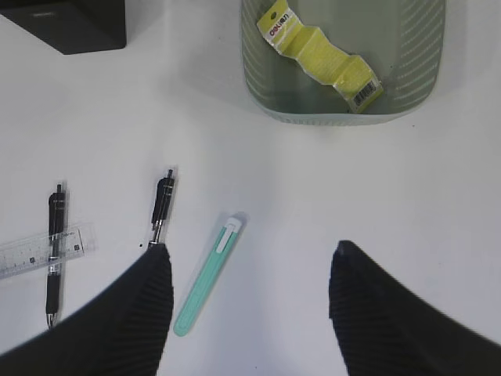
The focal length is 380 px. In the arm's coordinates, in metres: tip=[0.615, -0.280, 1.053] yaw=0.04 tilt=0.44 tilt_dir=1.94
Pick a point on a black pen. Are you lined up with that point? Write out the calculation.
Black pen: pixel (58, 197)
Spot straight below the gripper: (283, 194)
Error right in the picture ≈ -0.234 m
Error up in the picture ≈ -0.003 m
Picture right, in the arm's axes = (cos(yaw), sin(yaw)) = (cos(0.04), sin(0.04)) = (0.999, 0.040)
Picture up, in the arm's axes = (-sin(yaw), cos(yaw)) = (-0.040, 0.999)
Move = error right × picture right + error up × picture up = -0.234 × (0.999, 0.040) + (-0.003) × (-0.040, 0.999) = (-0.234, -0.012) m
New position = tip + move = (0.615, -0.280) + (-0.234, -0.012) = (0.381, -0.292) m
Length of the move = √((-0.234)² + (-0.012)²) = 0.234 m
Lined up (within 0.02 m)? 0.234 ≥ 0.02, so no
